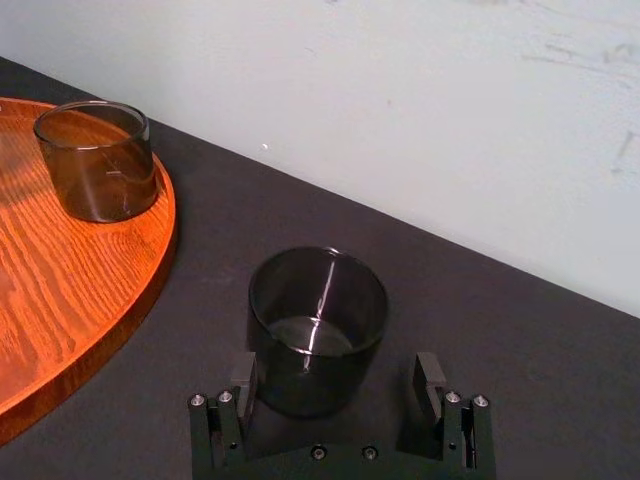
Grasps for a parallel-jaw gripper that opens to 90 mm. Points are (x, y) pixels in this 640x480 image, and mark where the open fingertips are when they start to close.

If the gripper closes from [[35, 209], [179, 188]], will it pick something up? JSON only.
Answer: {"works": false, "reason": "slips"}

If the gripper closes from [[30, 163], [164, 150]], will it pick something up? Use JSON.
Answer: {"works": true}

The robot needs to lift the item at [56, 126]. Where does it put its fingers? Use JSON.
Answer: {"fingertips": [[26, 169], [168, 152]]}

